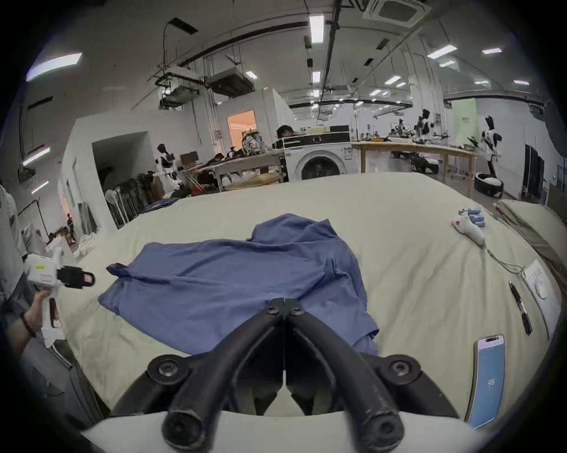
Is pixel 243,261 more than 0.2 m from where the picture was taken? Answer: yes
How far from the camera would you say pixel 307,275 is? [metres] Leave out the unit. Answer: 0.300
Pixel 213,236 is how far from the camera? [metres] Leave out the unit. Answer: 0.516
Does pixel 404,279 appear deeper in the image than pixel 385,331? Answer: yes
Need depth of pixel 272,239 from the camera. [metres] Leave out the unit. Answer: 0.409
Estimate depth: pixel 400,196. [metres] Leave out the unit. Answer: 0.562
